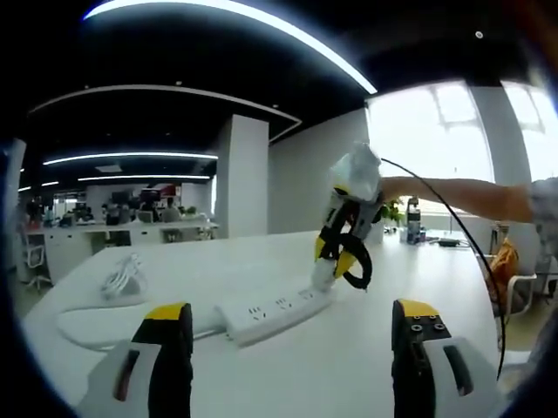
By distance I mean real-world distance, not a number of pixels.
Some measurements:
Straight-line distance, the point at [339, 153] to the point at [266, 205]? around 148.0 centimetres
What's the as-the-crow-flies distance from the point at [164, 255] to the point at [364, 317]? around 69.0 centimetres
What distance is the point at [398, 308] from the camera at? around 8.5 centimetres
